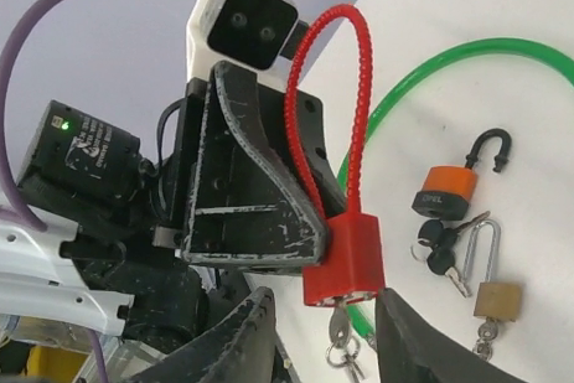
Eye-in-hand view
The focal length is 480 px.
Which direction, left or right, in the camera's frame, would you tell someone to slide the gripper so it sits level with the orange padlock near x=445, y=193 side to side? Format: JSON
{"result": "right"}

Stitching this image onto the right end of a panorama, would the orange padlock sit nearer the stitch line than the far edge? Format: JSON
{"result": "no"}

To touch the rigid red lock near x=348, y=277, would the camera have to travel farther than the orange padlock is from it? Format: JSON
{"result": "no"}

